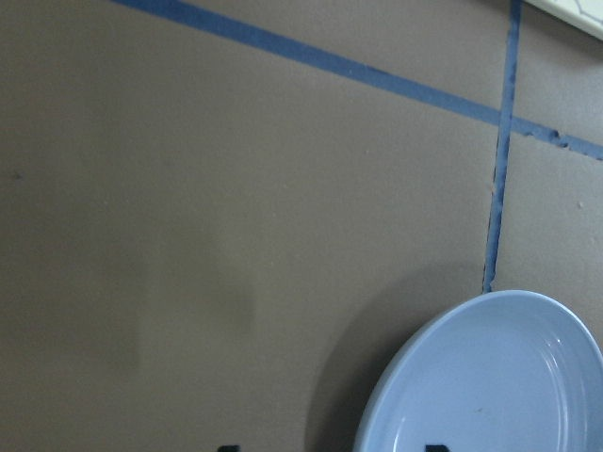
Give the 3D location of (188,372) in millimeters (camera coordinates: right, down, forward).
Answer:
(-51, 65, 197)

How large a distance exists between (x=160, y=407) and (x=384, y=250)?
0.441ft

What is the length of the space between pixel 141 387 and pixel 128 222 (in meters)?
0.071

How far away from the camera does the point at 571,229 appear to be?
11.84 inches

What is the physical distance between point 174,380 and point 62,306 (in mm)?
57

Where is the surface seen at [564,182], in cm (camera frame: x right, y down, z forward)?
(17.9, -3.2, 29.7)

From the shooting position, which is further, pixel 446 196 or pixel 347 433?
pixel 446 196

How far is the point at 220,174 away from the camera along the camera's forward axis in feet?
0.661

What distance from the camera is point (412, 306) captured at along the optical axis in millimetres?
246

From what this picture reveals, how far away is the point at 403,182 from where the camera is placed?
0.798 feet

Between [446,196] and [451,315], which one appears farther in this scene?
[446,196]

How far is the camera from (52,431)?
0.175m

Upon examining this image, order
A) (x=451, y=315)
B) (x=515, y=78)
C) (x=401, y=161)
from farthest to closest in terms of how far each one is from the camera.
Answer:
(x=515, y=78), (x=401, y=161), (x=451, y=315)

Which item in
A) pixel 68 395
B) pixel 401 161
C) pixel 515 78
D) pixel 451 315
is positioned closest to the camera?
pixel 68 395

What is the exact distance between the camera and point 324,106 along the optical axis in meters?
0.222

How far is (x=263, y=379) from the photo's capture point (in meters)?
0.211

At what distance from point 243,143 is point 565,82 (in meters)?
0.233

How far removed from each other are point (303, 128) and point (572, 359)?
0.229 meters

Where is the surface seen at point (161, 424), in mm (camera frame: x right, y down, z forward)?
(-62, 86, 192)

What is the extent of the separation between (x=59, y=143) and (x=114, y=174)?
2.3 cm

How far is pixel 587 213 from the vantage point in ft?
1.008

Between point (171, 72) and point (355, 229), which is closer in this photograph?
point (171, 72)

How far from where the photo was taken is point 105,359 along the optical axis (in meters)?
0.183
